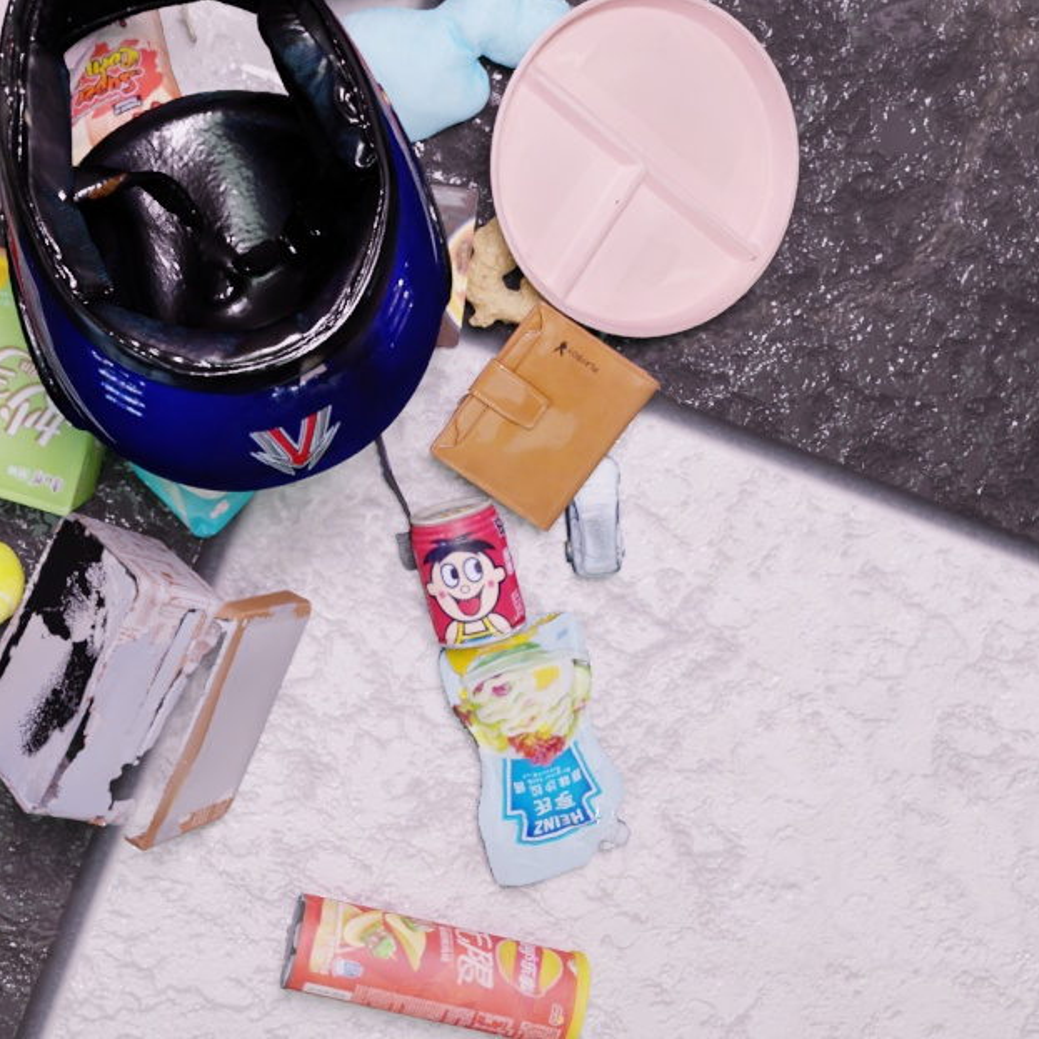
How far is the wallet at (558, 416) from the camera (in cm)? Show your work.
Edge pixels: (600, 339), (485, 492)
Actual size ≈ 13.1 cm
Apparent size = √((600 - 485)² + (492 - 339)²) = 191 px
Focal length ≈ 1530 px
Depth = focal length × actual size / apparent size = 1530 × 13.1 / 191 = 104.9 cm
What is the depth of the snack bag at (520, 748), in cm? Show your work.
Edge pixels: (504, 637), (566, 873)
Actual size ≈ 17.6 cm
Apparent size = √((566 - 504)² + (873 - 637)²) = 244 px
Depth = focal length × actual size / apparent size = 1530 × 17.6 / 244 = 110.4 cm
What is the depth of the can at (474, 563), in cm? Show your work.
Edge pixels: (449, 503), (488, 639)
Actual size ≈ 9.9 cm
Apparent size = √((488 - 449)² + (639 - 503)²) = 141 px
Depth = focal length × actual size / apparent size = 1530 × 9.9 / 141 = 107.4 cm
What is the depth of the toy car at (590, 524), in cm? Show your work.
Edge pixels: (603, 458), (607, 576)
Actual size ≈ 8.3 cm
Apparent size = √((607 - 603)² + (576 - 458)²) = 118 px
Depth = focal length × actual size / apparent size = 1530 × 8.3 / 118 = 107.6 cm
